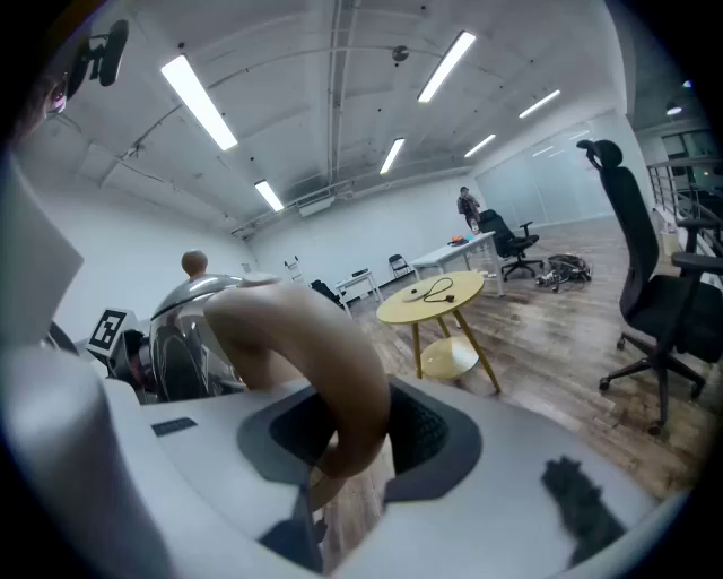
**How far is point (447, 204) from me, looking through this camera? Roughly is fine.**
About 542 centimetres.

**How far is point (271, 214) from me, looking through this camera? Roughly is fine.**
About 384 centimetres.

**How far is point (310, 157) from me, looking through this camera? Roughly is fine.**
About 301 centimetres.

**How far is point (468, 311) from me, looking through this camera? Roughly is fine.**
About 184 centimetres.

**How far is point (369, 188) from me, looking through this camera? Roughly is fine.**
About 446 centimetres.

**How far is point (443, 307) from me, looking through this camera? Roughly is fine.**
About 69 centimetres.

